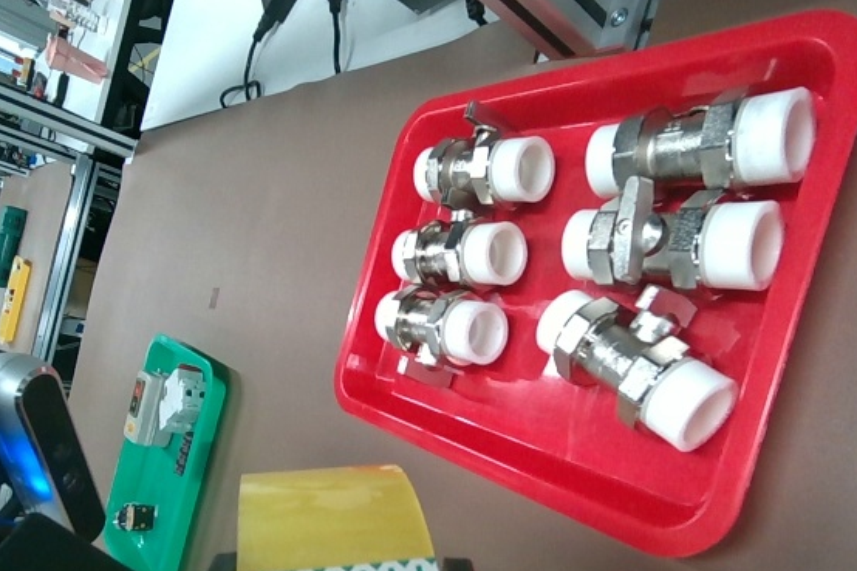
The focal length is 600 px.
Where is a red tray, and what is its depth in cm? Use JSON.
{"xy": [549, 438], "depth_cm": 37.2}
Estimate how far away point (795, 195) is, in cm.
27.9
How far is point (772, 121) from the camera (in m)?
0.26
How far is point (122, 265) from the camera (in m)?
1.22
